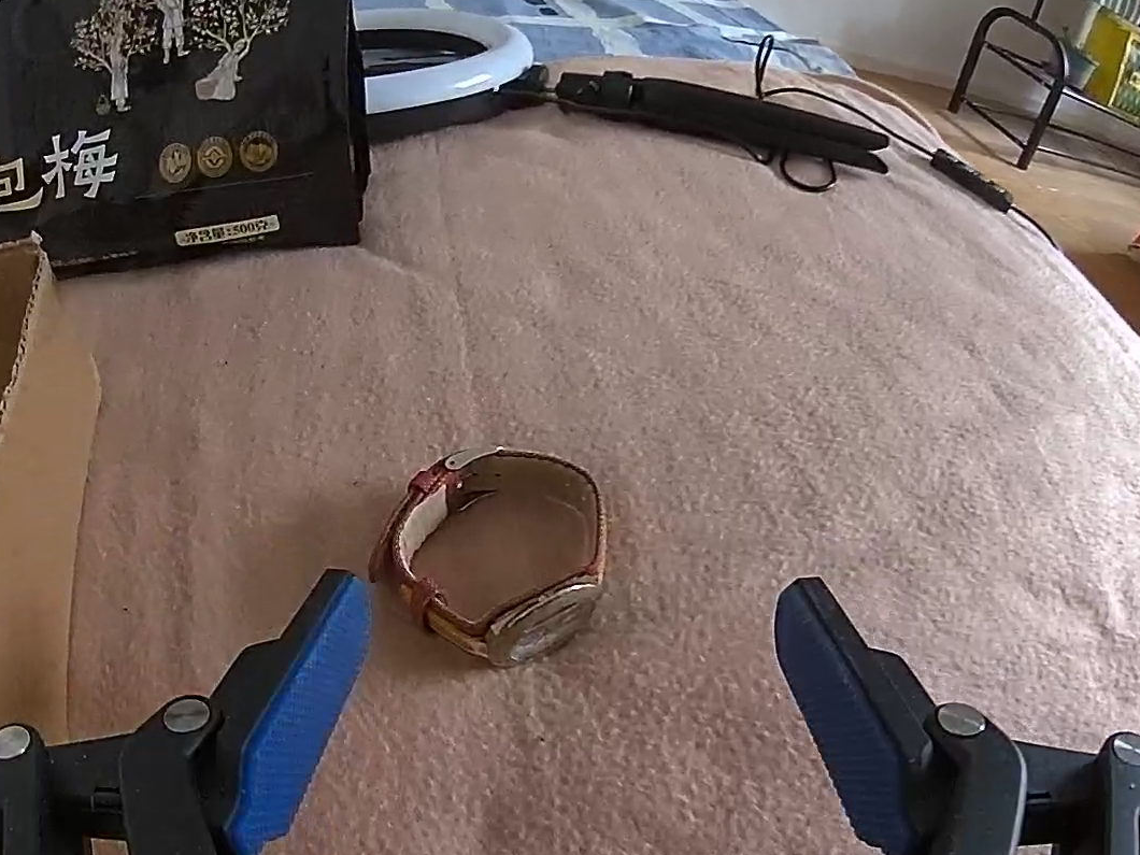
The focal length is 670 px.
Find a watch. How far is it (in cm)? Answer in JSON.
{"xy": [549, 616], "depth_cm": 15.5}
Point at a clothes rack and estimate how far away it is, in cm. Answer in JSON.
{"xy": [1044, 68], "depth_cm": 130.3}
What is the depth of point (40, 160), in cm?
20.3
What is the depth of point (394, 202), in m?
0.294
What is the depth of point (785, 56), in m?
0.575
